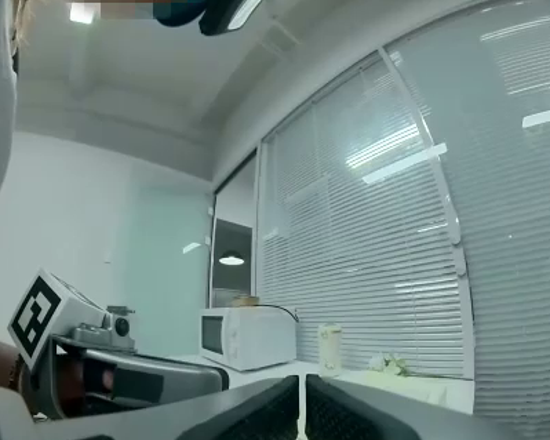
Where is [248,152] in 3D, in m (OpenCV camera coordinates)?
(-0.233, -0.594, 1.861)

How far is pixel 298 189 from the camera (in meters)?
1.233

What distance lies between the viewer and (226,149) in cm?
237.3

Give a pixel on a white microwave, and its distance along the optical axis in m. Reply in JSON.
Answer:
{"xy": [248, 337], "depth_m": 0.688}

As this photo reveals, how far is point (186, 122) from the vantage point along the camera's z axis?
8.586 feet

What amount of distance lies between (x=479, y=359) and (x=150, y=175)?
2.653 m

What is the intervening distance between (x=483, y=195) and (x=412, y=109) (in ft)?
1.608

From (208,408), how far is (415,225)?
0.779 metres

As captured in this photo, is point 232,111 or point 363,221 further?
point 232,111

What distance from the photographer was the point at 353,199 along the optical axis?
0.896m

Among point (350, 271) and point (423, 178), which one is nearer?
point (423, 178)

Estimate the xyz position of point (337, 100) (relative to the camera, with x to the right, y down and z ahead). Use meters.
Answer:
(0.355, -0.755, 1.213)

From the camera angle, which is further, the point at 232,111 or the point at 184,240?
the point at 232,111

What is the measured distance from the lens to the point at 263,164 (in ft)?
5.413

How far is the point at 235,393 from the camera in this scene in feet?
0.243

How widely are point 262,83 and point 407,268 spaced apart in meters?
2.368

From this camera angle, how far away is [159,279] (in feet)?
5.621

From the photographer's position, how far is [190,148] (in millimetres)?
2495
